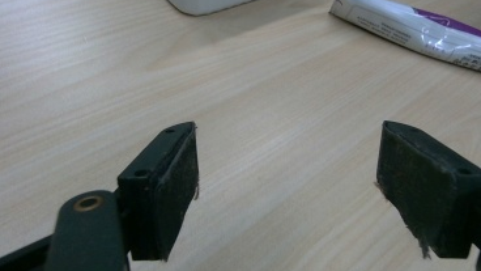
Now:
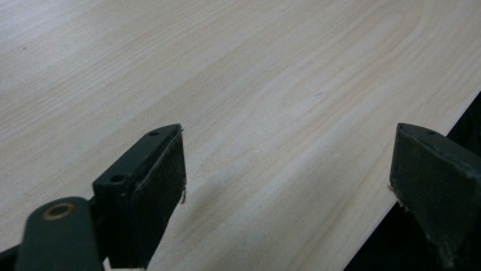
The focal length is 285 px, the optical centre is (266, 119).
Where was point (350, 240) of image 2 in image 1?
out of view
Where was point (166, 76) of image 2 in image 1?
[208, 231]
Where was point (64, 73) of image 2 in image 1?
hidden
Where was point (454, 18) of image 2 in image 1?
hidden
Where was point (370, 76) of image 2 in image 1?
[401, 250]
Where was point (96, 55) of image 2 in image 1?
hidden
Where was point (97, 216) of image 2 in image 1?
on the gripper
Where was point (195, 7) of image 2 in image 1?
[240, 148]
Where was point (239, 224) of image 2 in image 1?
out of view
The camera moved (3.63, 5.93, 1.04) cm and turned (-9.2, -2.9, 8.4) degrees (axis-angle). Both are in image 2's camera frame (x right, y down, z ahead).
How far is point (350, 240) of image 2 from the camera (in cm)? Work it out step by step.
Match in image 1: out of view, so can't triangulate
Depth ≈ 11.4 cm
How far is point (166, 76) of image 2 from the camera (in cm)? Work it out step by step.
Match in image 1: (208, 231)
Lens distortion: small
Corrected for the turn = (208, 231) rotated by (9.2, 2.9, -8.4) degrees = (238, 186)
Disparity in y = 186 − 76 = 110 px
Pixels from centre = 186 − 119 = 67 px
Depth = (focal length × move down − pixels from centre × move ahead) ÷ disparity = (285 × 5.93 − 67 × 1.04) ÷ 110 = (1690.05 − 69.68) ÷ 110 = 1620.37 ÷ 110 = 14.7 cm
